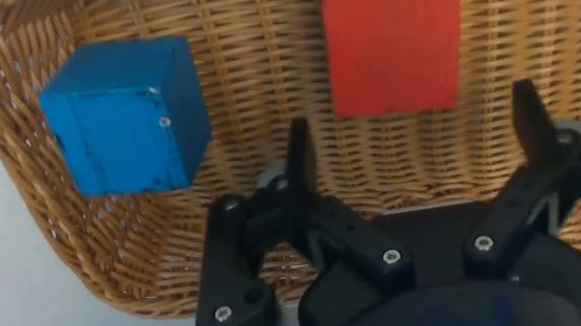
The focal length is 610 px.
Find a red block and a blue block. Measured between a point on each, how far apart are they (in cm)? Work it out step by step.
Red block: at (390, 30), depth ~ 22.6 cm
Blue block: at (127, 113), depth ~ 24.1 cm
Difference across the image ~ 10.5 cm
Depth difference = 24.1 - 22.6 = 1.5 cm
Straight-line distance = sqrt(difference across the image**2 + depth difference**2) = sqrt(10.5**2 + 1.5**2) = 10.6 cm
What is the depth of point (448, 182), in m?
0.333
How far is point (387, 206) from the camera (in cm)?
33.8
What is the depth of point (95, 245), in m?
0.306
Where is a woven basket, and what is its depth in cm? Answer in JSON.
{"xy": [255, 6], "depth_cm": 27.3}
